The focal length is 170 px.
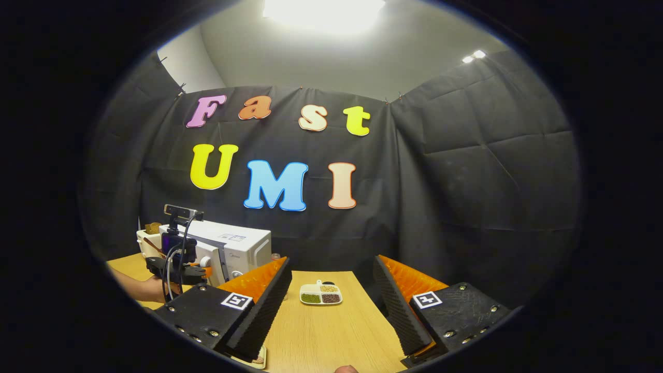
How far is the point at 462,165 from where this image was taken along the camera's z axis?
49.6 centimetres

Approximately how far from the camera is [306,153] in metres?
0.937

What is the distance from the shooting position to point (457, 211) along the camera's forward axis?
0.520m

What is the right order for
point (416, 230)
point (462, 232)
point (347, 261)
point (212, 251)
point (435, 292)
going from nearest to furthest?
1. point (435, 292)
2. point (212, 251)
3. point (462, 232)
4. point (416, 230)
5. point (347, 261)

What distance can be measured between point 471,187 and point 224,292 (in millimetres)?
703

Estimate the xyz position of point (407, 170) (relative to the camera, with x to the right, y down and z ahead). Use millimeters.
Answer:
(398, -119, 806)

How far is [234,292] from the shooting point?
0.074m

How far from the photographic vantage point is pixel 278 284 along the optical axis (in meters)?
0.102

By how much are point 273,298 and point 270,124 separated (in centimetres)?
106.2

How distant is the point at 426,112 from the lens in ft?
2.186

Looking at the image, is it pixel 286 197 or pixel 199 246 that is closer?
pixel 199 246

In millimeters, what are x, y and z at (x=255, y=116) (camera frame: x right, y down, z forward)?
(-498, -549, 913)

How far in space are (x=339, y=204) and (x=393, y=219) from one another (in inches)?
13.22

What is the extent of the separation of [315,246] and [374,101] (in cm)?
120.6

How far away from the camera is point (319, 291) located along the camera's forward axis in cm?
54.6

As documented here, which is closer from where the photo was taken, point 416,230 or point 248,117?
point 416,230

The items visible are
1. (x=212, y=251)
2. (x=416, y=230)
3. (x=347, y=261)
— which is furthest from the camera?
(x=347, y=261)

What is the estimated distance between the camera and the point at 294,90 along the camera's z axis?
100.0 cm

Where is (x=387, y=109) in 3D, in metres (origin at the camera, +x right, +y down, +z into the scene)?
(0.400, -0.666, 1.030)

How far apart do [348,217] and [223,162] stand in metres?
0.833

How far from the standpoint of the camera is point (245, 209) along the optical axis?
0.843 metres

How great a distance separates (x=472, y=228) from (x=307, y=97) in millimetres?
1269

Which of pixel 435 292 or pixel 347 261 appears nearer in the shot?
pixel 435 292
